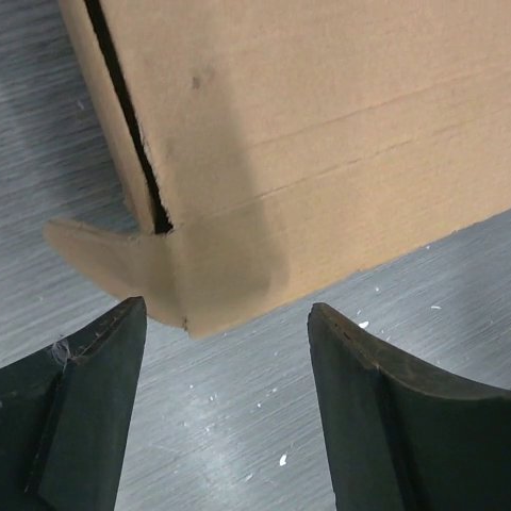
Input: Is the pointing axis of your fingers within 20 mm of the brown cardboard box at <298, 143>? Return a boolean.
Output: False
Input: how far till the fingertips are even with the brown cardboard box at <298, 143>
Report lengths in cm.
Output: 4.1 cm.
